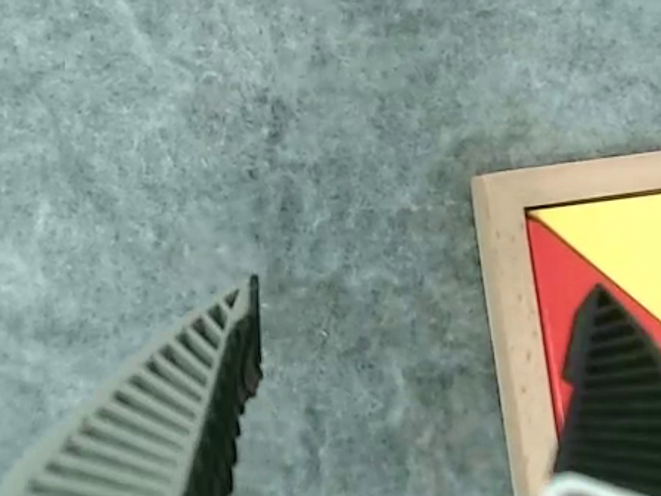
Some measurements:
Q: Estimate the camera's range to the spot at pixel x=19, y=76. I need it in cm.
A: Approximately 15.4 cm
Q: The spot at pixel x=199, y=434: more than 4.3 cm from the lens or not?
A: Yes
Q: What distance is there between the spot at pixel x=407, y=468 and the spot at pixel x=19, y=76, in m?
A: Approximately 0.135 m
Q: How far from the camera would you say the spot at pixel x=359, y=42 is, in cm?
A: Approximately 17.1 cm
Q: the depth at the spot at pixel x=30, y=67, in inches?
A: Approximately 6.1 in
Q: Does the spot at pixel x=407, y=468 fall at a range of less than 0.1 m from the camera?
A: No
